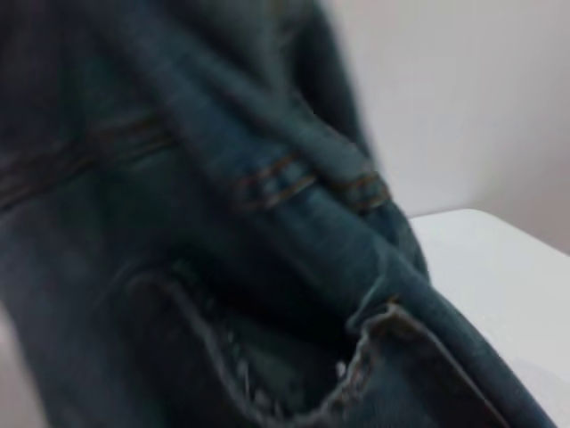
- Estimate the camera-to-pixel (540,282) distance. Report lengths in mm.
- Around 477 mm
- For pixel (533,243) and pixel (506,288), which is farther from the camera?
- Pixel (533,243)
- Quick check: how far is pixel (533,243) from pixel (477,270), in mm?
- Around 117 mm
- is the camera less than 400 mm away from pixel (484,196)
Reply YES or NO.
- NO
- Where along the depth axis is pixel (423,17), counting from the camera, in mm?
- Around 440 mm
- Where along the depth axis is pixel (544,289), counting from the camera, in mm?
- Around 467 mm
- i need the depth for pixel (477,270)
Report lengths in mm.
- Around 472 mm
